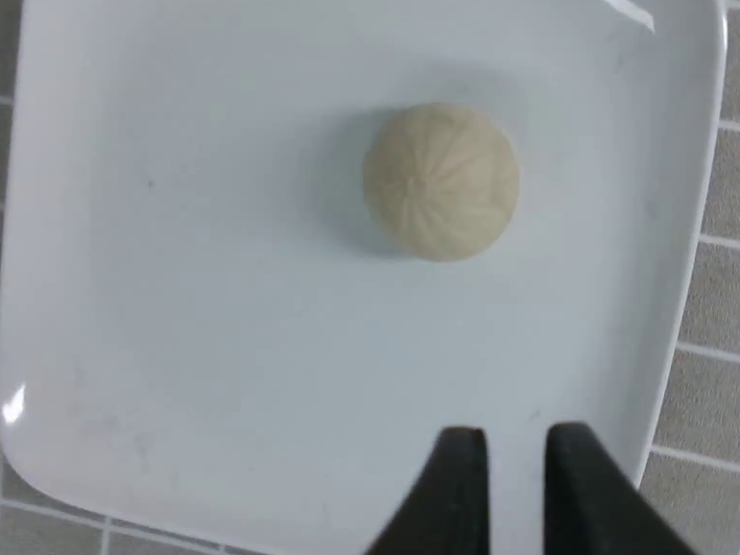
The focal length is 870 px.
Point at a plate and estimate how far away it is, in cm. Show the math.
Pixel: (515, 443)
Edge pixels: (3, 250), (694, 250)
Size in pixels = 694 - 3 = 691 px
Physical size ≈ 25.6 cm
Distance = focal length * physical size / size in pixels = 870 * 25.6 / 691 = 32.2 cm
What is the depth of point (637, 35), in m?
0.290
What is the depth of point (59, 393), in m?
0.342
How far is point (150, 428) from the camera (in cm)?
34.0
